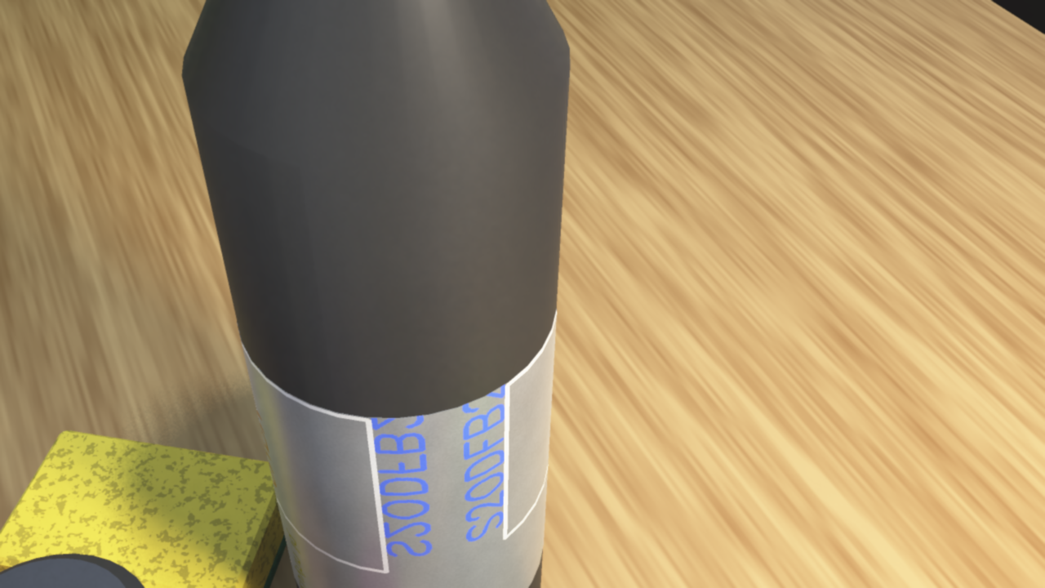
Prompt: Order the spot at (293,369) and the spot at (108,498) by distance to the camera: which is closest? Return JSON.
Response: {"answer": "spot at (293,369)"}

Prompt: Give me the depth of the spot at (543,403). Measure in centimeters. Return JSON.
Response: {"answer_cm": 31.6}

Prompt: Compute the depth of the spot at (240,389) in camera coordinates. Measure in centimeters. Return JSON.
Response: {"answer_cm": 48.7}

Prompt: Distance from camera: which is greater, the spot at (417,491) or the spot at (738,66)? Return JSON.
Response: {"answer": "spot at (738,66)"}

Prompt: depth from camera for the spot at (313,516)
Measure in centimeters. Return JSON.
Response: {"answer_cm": 31.9}

